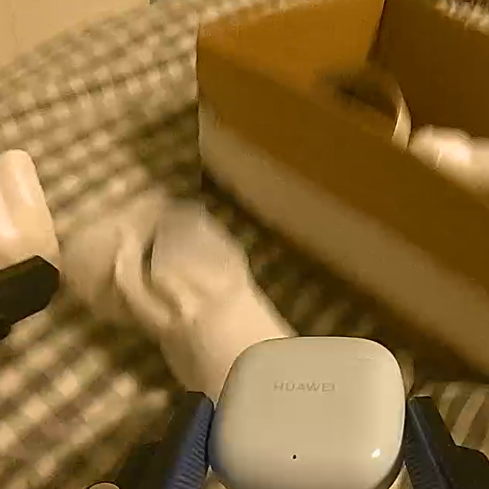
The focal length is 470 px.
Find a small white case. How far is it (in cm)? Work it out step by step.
Position in the image: (307, 424)
Edges: (214, 415), (402, 424)
Size in pixels = √((402 − 214)² + (424 − 415)²) = 188 px
Physical size ≈ 4.4 cm
Distance from the camera = focal length × physical size ÷ size in pixels = 470 × 4.4 ÷ 188 = 11.0 cm
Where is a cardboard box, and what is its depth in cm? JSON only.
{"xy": [486, 282], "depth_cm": 19.0}
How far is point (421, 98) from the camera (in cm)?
34.9
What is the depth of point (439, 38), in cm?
30.8
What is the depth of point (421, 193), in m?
0.184
